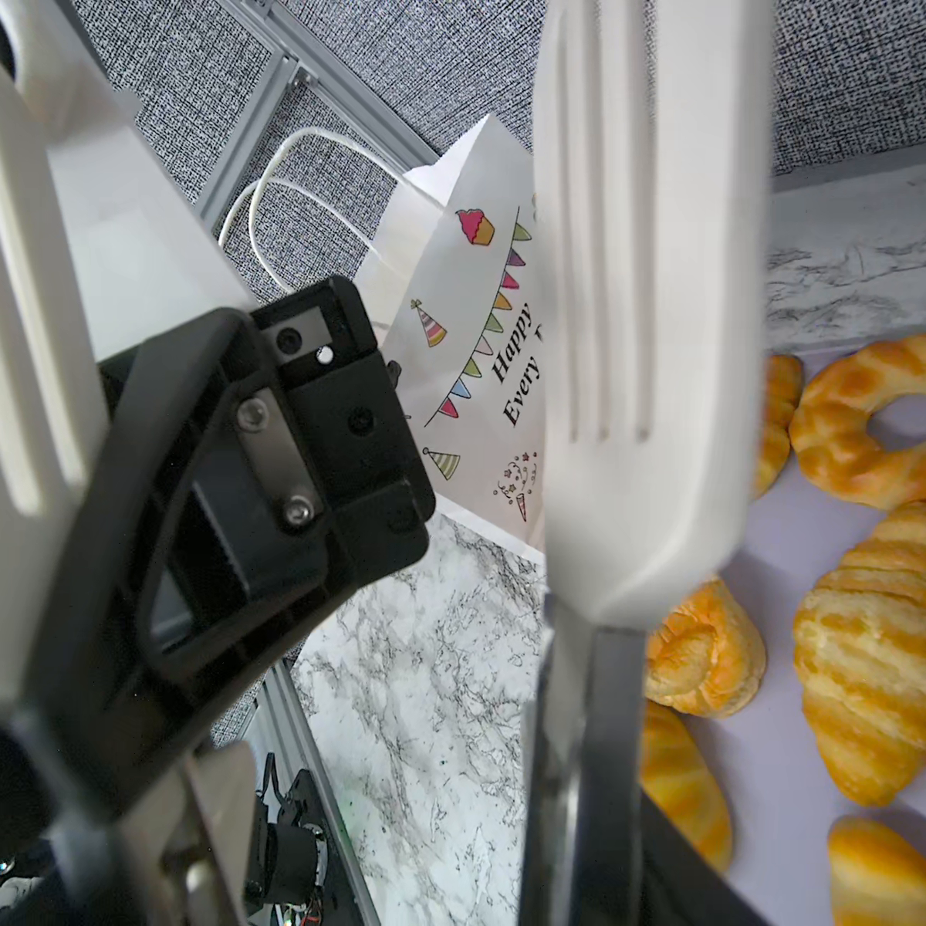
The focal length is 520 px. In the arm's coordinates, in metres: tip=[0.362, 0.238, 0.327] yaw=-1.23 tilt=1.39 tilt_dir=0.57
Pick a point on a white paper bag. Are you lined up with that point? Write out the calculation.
White paper bag: pixel (470, 321)
Going straight down, the gripper lands at: (381, 740)
Gap right in the picture ≈ -0.016 m (measured in the arm's xy plane; from this camera angle, the point appears right of the landing spot)
Gap up in the picture ≈ 0.251 m
Picture right, in the arm's axes = (cos(yaw), sin(yaw)) = (cos(-1.23), sin(-1.23)) = (0.334, -0.942)
Picture up, in the arm's axes = (-sin(yaw), cos(yaw)) = (0.942, 0.334)
Move = gap right × picture right + gap up × picture up = -0.016 × (0.334, -0.942) + 0.251 × (0.942, 0.334) = (0.231, 0.099) m
New position = tip + move = (0.362, 0.238) + (0.231, 0.099) = (0.593, 0.337) m
Length of the move = √(0.231² + 0.099²) = 0.251 m
Lined up (within 0.02 m)? 0.251 ≥ 0.02, so no
